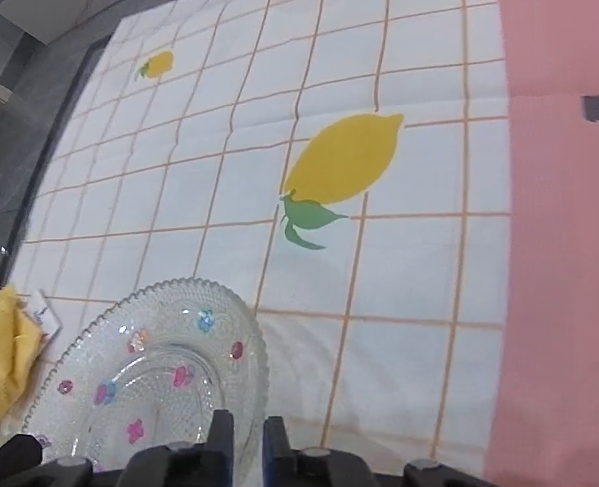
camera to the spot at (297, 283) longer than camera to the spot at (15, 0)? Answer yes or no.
no
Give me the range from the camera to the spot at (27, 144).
150.4 cm
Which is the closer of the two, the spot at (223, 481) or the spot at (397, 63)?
the spot at (223, 481)
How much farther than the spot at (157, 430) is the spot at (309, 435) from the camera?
3.3 cm
